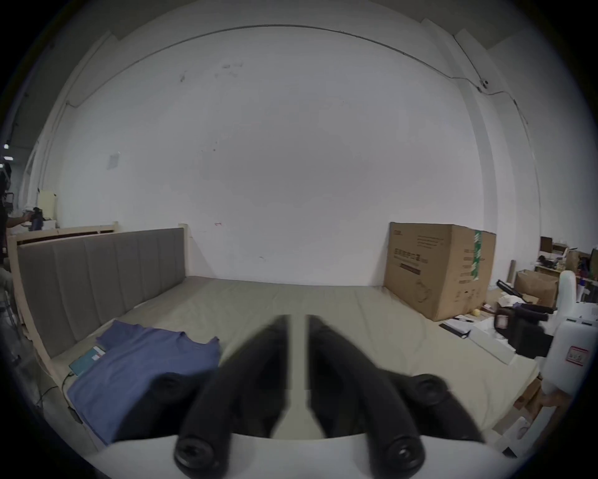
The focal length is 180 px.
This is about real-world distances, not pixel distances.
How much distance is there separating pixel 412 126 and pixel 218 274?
198.9 centimetres

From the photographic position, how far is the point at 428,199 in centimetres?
118.5

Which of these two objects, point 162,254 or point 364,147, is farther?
point 364,147

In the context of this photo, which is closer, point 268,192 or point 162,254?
point 162,254

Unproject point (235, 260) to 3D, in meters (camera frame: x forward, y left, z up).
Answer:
(1.183, 0.443, -0.139)

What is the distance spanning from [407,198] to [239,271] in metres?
1.37

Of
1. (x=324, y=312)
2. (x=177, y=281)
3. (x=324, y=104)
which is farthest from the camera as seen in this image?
(x=324, y=104)

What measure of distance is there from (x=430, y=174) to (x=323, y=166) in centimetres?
93.9

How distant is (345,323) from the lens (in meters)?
0.71

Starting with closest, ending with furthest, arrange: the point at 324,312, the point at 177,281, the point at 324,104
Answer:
the point at 324,312 → the point at 177,281 → the point at 324,104

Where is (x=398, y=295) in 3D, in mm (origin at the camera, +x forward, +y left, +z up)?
(1030, -665, -366)

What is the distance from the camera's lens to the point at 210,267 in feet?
3.86

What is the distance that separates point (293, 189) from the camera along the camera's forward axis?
115.7 cm

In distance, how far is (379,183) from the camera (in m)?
1.17

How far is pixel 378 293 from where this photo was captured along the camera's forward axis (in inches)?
42.61

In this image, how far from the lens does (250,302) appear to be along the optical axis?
2.797 feet

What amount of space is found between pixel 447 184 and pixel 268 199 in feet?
5.08

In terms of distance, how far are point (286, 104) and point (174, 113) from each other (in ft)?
3.31

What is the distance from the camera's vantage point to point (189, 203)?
1.12 m

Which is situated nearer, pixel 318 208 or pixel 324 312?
pixel 324 312

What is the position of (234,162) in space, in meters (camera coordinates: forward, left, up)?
(1.117, 0.452, 0.544)

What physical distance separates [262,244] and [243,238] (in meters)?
0.14

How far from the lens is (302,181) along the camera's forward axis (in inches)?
45.41
